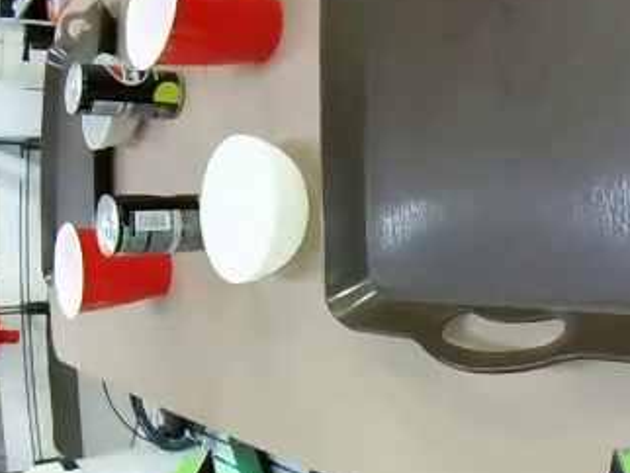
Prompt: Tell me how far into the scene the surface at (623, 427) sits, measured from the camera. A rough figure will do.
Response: About 33 cm from the camera.

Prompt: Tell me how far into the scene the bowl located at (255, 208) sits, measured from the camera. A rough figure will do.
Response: About 51 cm from the camera.

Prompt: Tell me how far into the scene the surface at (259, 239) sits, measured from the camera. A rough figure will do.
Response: About 51 cm from the camera.

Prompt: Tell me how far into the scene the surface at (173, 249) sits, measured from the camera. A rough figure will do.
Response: About 61 cm from the camera.

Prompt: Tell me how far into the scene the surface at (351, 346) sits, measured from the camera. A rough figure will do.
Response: About 51 cm from the camera.

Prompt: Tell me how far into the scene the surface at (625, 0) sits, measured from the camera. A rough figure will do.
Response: About 32 cm from the camera.

